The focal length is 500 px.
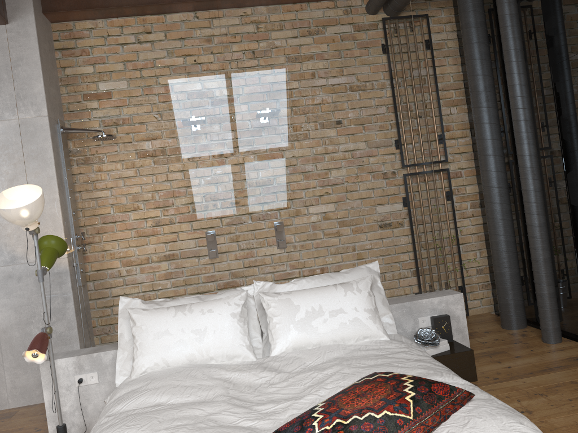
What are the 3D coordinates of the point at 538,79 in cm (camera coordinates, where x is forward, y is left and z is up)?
(376, -187, 103)

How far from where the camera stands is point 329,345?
2876 mm

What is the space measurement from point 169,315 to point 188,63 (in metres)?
1.73

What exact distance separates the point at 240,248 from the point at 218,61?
1.32 metres

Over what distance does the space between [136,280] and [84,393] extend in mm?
769

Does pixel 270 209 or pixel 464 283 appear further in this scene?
pixel 464 283

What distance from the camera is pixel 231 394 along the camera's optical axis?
2399mm

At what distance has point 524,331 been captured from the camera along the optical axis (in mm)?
4077

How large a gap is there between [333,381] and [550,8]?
3.03m

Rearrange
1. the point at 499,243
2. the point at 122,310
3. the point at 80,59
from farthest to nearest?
the point at 499,243 → the point at 80,59 → the point at 122,310

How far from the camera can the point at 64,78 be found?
3.37m

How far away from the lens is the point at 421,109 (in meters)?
3.69

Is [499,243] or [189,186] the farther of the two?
[499,243]

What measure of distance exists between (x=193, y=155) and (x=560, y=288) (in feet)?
9.62

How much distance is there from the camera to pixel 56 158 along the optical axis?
3.36 m

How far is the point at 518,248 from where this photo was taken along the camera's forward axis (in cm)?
431

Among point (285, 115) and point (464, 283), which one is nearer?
point (285, 115)

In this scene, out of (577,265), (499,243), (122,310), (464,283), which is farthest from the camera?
(464,283)

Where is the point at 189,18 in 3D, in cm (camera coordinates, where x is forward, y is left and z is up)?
(348, 69, 138)

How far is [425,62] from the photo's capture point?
186 inches

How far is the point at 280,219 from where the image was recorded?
3.54 meters

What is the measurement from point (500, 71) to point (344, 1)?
154 centimetres

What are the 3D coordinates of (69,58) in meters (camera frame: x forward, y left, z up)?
(3.38, 1.48, 1.07)
